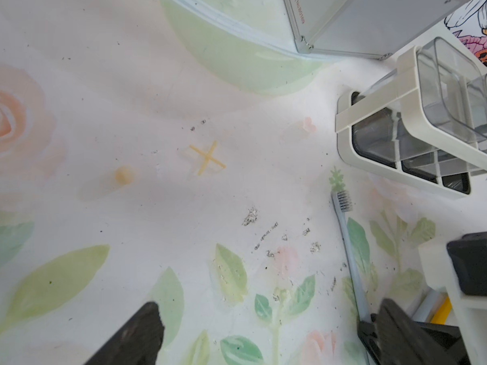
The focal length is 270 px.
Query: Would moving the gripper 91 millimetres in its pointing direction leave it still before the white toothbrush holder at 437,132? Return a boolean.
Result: True
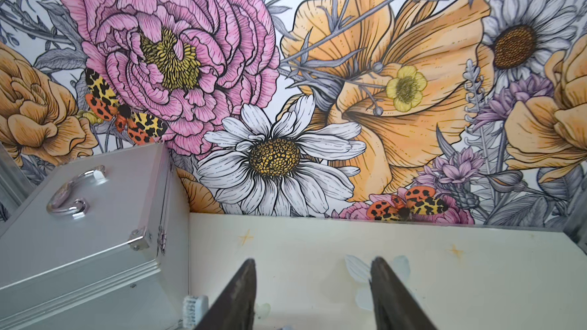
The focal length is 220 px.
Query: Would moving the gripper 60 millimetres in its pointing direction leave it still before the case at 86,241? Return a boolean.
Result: True
